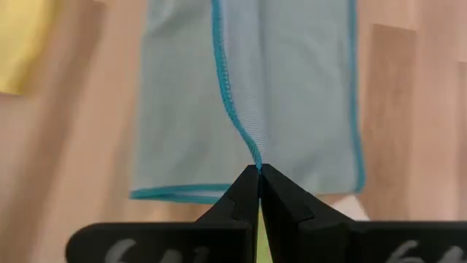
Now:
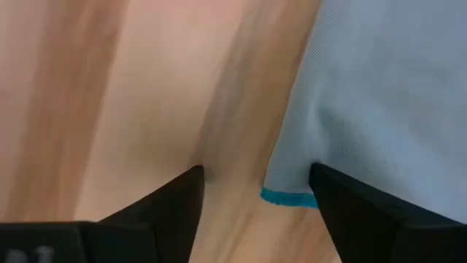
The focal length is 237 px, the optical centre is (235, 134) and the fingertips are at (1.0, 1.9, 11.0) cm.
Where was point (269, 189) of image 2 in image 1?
[141, 189]
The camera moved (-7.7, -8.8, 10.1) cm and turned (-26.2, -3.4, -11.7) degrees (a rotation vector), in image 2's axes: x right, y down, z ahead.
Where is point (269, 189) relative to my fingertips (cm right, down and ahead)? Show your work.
In image 1: (141, 189)
Lens distortion: small
Corrected for the turn = (141, 189) rotated by (26.2, 3.4, 11.7) degrees = (158, 60)
Shift in y = 60 - 189 = -129 px
Pixels from centre = 60 - 134 = -74 px
Depth = (focal length * move down - pixels from centre * move ahead) / shift = (237 * (-8.8) - (-74) * 10.1) / (-129) = (-2085.6 - (-747.4)) / (-129) = -1338.2 / (-129) = 10.4 cm
Right of the camera = (x - centre x) * depth / focal length = (269 - 235) * 10.4 / 237 = 1.5 cm
Down from the camera = (y - centre y) * depth / focal length = (189 - 134) * 10.4 / 237 = 2.4 cm
From the fingertips = (right, down, depth) - fingertips = (1.5, 2.4, 10.4) - (1.0, 1.9, 11.0) = (0.5, 0.5, -0.6) cm
Between the fingers? yes
